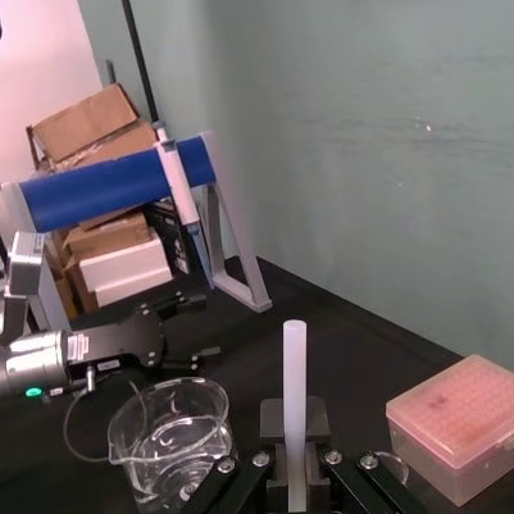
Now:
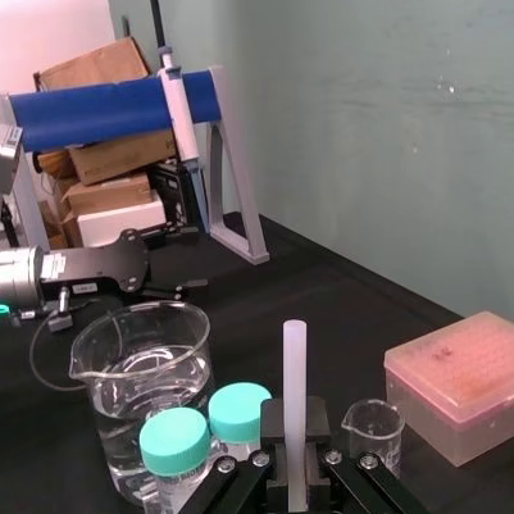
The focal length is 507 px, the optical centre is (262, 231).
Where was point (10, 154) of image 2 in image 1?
[37, 261]
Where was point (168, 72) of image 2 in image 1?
[163, 145]
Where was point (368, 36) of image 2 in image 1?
[346, 80]
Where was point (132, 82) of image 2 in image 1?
[131, 156]
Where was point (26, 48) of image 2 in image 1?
[15, 99]
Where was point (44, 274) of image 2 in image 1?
[70, 356]
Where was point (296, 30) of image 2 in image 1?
[277, 74]
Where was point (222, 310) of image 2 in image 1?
[234, 365]
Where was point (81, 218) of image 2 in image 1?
[83, 263]
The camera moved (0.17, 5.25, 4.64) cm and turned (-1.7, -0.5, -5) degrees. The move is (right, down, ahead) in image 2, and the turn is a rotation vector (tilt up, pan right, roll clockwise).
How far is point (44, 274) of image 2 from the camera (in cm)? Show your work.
In image 1: (70, 356)
Lens distortion: small
Corrected for the turn = (70, 356) rotated by (1.7, 0.5, 5) degrees = (67, 323)
Shift in y = 323 - 274 = 49 px
Pixels from centre = 323 - 231 = 92 px
Depth = (focal length * move down - pixels from centre * move ahead) / shift = (507 * 5.25 - 92 * 4.64) / 49 = (2661.75 - 426.88) / 49 = 2234.87 / 49 = 45.6 cm
